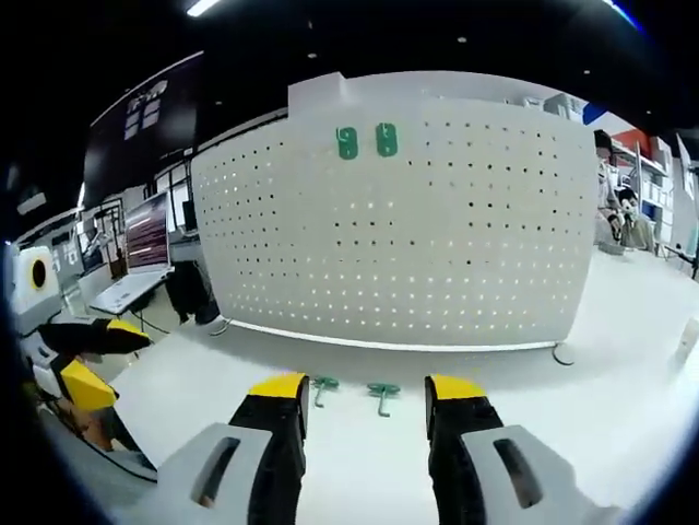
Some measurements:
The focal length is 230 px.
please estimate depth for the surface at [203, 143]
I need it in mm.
Its depth is about 3418 millimeters.

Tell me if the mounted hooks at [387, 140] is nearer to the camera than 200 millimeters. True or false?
false

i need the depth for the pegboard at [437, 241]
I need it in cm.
The depth is 28.6 centimeters.

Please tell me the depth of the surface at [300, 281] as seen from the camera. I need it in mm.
It's roughly 362 millimeters from the lens.

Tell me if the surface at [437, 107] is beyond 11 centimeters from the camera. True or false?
true

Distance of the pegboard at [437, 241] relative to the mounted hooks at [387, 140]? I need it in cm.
Approximately 14.4 centimeters.

